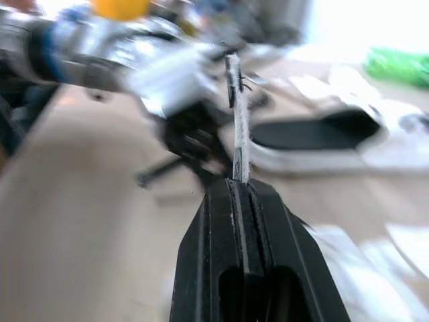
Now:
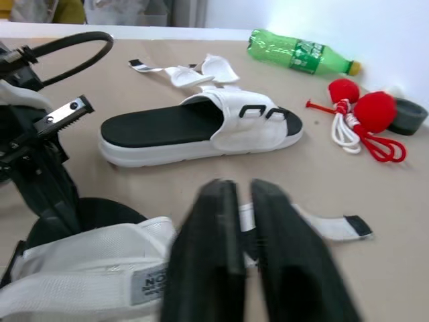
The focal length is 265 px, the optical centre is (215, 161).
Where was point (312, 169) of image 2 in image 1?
out of view
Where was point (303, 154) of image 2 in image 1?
out of view
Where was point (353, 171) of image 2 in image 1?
out of view
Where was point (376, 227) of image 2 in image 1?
out of view
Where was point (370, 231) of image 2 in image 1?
out of view
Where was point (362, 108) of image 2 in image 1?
out of view
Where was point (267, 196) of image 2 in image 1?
on the gripper
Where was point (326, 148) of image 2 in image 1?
out of view
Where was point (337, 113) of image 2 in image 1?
out of view
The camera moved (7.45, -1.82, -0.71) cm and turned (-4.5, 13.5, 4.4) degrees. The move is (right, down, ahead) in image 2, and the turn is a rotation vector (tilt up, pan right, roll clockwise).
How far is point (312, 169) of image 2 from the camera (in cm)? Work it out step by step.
In image 1: out of view, so can't triangulate
Estimated depth ≈ 34.7 cm
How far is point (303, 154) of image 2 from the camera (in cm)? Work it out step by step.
In image 1: out of view, so can't triangulate
Estimated depth ≈ 36.8 cm
